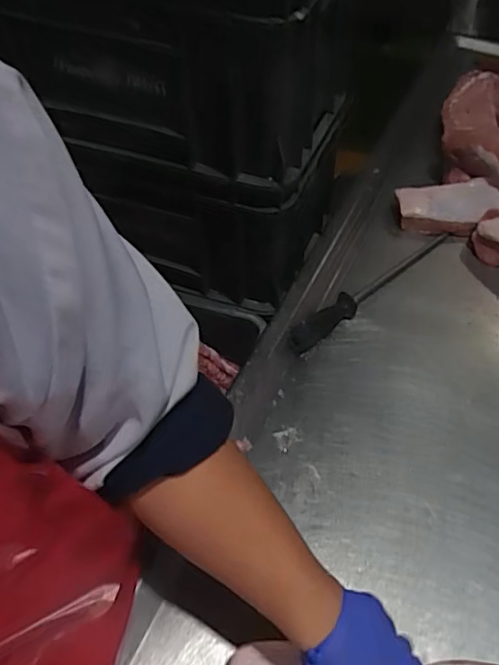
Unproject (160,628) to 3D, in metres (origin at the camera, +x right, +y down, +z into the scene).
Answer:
(-0.083, 0.291, 0.551)

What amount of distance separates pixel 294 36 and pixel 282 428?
17.84 inches

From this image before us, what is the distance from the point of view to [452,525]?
606mm

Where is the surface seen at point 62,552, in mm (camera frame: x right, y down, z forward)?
(-110, 133, 348)

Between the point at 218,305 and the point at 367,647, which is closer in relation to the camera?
the point at 367,647

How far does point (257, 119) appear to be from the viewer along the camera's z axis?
27.56 inches

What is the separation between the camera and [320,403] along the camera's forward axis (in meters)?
0.72

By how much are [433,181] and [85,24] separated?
25.71 inches

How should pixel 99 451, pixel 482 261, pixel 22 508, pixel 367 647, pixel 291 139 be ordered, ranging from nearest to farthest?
pixel 22 508 < pixel 99 451 < pixel 367 647 < pixel 291 139 < pixel 482 261

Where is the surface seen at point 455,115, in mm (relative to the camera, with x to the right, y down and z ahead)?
(463, -484, 1172)

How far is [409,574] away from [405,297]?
0.42 metres

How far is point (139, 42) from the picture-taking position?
663mm

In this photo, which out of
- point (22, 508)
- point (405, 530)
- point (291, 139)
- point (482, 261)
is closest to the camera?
point (22, 508)

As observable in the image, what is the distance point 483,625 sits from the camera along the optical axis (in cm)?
53.2

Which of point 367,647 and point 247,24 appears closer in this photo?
point 367,647

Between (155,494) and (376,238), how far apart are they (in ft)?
2.13

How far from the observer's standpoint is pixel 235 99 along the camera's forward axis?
0.68 m

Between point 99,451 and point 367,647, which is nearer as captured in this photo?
point 99,451

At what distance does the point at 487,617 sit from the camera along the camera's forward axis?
537 mm

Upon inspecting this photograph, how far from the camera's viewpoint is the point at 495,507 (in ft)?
2.03

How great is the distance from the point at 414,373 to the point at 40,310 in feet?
1.92

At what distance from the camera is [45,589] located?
32.8 cm

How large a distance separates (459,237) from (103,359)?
79.3 cm
